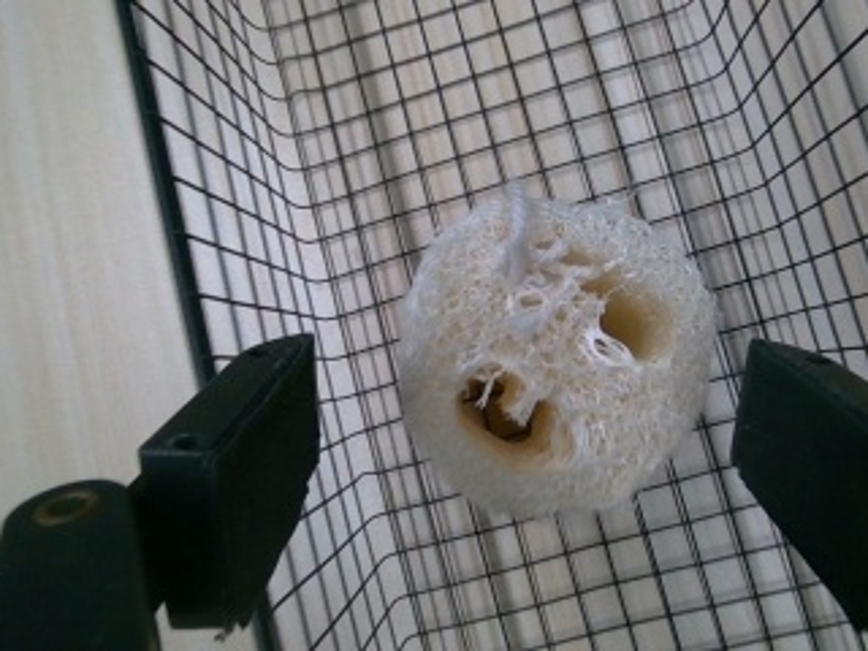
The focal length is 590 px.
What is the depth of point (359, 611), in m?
0.19
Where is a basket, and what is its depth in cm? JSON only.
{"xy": [348, 115], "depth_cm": 20.1}
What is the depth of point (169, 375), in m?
0.20
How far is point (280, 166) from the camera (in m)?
0.20
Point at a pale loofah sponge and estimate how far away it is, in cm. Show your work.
Location: (560, 310)
Opposite edges: (517, 512), (584, 208)
Size in pixels = sqrt((584 - 517)**2 + (512 - 208)**2) = 311 px
True size ~ 5.8 cm
Depth = focal length * true size / size in pixels = 590 * 5.8 / 311 = 11.0 cm
